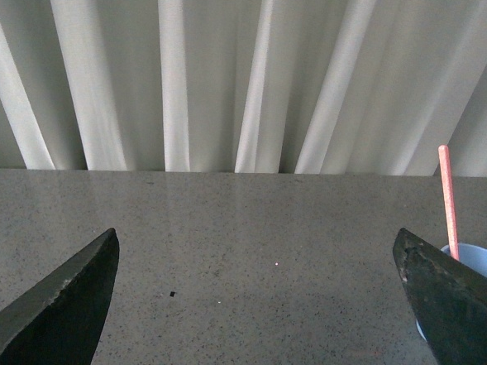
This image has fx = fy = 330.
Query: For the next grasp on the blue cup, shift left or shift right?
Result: right
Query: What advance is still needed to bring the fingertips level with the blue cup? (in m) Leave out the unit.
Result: 0.156
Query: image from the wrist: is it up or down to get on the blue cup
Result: down
